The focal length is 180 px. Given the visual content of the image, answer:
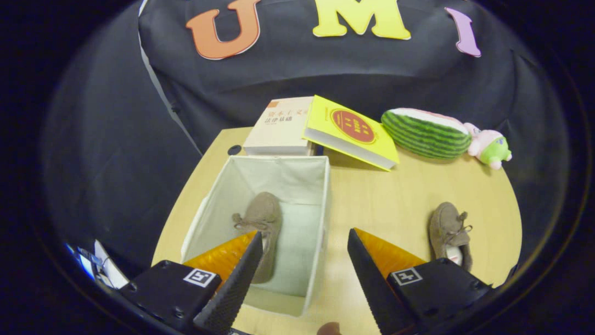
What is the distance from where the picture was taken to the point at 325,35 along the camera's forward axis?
43.2 cm

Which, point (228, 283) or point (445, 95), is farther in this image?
point (445, 95)

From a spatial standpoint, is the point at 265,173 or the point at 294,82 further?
the point at 294,82

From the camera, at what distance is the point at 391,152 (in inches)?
16.49

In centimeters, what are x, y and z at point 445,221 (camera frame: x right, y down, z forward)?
(30.1, 13.1, 24.8)

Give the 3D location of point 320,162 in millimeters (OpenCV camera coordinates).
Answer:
(36, -9, 278)

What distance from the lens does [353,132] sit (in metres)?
0.409

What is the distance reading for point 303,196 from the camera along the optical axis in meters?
0.371

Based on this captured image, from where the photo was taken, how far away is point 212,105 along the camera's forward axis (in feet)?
2.378

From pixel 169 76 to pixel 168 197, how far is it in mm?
729

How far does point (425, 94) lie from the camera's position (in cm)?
50.5

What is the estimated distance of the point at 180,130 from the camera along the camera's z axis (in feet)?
2.653

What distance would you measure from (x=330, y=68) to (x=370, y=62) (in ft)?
0.503

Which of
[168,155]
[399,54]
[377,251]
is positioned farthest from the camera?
[168,155]

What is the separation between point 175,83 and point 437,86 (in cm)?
120.2

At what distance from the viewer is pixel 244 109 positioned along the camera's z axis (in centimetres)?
71.8

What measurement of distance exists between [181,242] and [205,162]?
0.343 meters

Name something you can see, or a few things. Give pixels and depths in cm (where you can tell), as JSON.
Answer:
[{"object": "small pink-and-green plush toy", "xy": [489, 148]}, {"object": "storage box", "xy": [316, 225]}, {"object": "wooden table", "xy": [375, 204], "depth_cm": 37.4}, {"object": "pale book", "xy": [279, 127], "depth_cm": 45.2}, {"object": "watermelon-slice plush", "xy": [424, 133], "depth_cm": 36.5}, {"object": "yellow book", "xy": [351, 131], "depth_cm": 40.5}]
